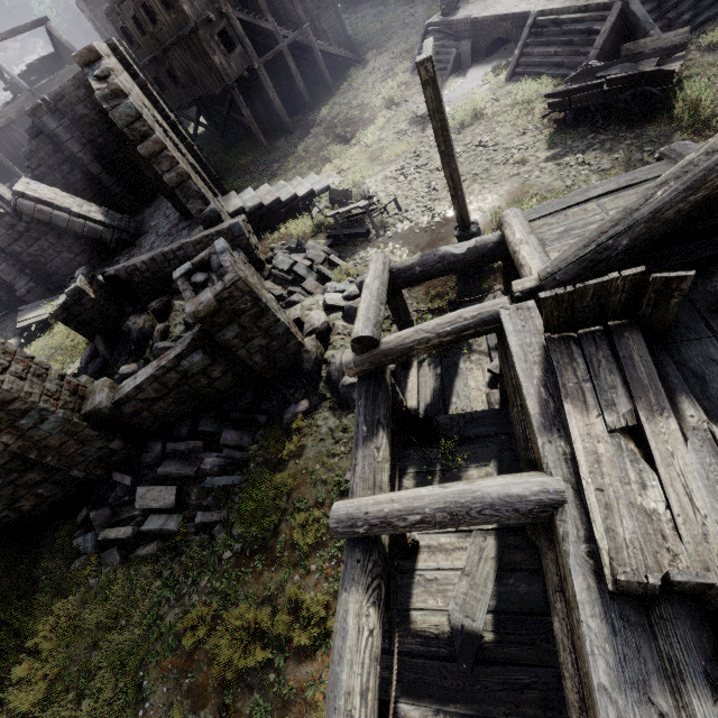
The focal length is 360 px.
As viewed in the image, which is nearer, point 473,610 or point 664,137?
point 473,610

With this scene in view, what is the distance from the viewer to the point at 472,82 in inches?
647

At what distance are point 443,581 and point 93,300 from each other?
12.0 m

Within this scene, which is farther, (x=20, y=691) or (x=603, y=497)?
(x=20, y=691)

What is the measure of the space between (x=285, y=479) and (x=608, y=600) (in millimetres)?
6314

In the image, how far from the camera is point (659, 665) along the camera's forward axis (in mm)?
2152

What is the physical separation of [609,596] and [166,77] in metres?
33.5

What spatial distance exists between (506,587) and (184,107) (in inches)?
1288

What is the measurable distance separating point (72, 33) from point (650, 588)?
98.5 metres

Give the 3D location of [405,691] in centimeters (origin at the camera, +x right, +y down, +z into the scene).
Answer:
(65, 461, 498)

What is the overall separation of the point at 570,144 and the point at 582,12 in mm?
5948

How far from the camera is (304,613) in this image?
5.90 meters

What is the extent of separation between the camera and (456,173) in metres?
7.63

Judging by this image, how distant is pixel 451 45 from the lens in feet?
59.4

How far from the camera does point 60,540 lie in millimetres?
8484

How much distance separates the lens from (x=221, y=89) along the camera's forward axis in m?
21.1

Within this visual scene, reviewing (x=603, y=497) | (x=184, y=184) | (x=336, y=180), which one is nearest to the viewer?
(x=603, y=497)

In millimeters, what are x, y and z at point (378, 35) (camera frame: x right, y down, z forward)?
(1514, -24962, 27688)

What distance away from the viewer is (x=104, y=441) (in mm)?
8148

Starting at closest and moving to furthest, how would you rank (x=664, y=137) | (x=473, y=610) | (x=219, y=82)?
1. (x=473, y=610)
2. (x=664, y=137)
3. (x=219, y=82)

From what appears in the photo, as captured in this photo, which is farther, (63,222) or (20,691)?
(63,222)

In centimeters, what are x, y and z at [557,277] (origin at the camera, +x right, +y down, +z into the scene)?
(212, -87, 385)

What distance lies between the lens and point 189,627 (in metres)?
6.43
